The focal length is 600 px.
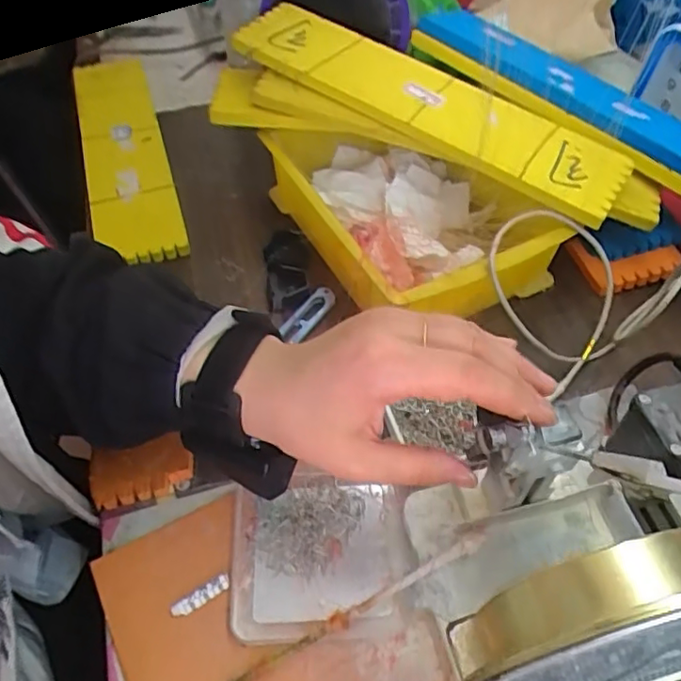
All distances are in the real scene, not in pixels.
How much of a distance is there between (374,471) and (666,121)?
43.7 centimetres

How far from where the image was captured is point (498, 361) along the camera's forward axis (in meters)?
0.278

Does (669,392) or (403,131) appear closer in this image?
(669,392)

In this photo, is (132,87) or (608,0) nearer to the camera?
(608,0)

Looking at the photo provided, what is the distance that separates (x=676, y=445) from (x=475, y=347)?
129 mm

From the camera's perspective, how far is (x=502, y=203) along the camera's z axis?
0.510 m

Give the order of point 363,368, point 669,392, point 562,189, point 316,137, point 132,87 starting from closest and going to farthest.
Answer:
point 363,368 → point 669,392 → point 562,189 → point 316,137 → point 132,87

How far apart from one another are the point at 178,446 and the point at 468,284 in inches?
9.22

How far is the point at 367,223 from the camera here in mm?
519

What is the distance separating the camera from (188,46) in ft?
2.412

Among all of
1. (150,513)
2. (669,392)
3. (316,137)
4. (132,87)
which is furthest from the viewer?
(132,87)

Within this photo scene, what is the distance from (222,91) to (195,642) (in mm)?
446

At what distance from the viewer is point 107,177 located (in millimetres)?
586

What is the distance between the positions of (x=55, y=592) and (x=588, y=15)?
69.4 cm

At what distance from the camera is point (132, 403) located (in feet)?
1.066

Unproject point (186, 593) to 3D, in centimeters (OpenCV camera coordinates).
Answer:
(-9.3, 15.4, 36.3)

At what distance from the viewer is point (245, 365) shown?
32.3 centimetres

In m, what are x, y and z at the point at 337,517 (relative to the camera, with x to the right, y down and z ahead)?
(-0.002, 0.116, 0.390)

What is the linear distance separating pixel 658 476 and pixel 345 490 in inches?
8.66

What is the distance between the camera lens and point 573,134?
498mm

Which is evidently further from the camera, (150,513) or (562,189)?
(562,189)

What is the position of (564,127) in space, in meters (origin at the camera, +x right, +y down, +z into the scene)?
(0.187, -0.178, 0.499)

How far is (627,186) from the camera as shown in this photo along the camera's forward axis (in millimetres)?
469
